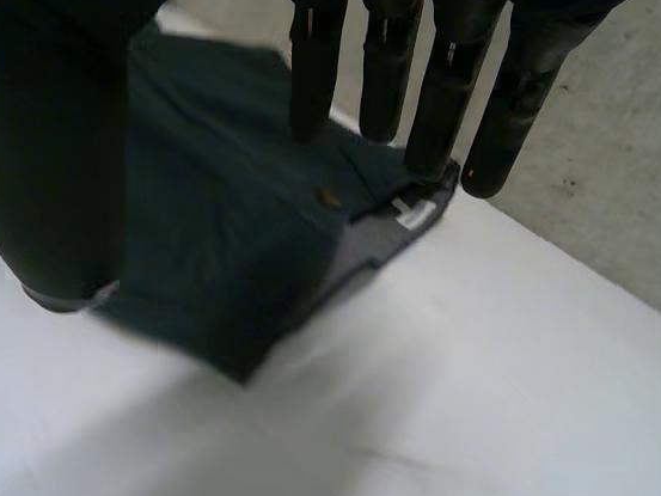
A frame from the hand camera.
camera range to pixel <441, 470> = 21.7 centimeters
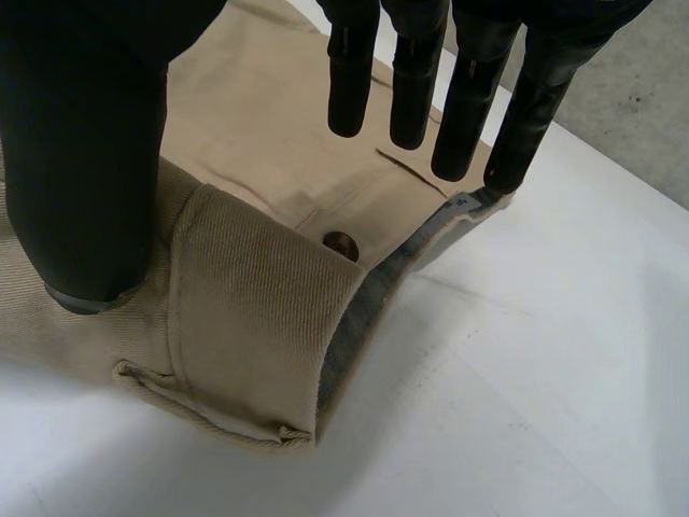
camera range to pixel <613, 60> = 56.3 centimeters
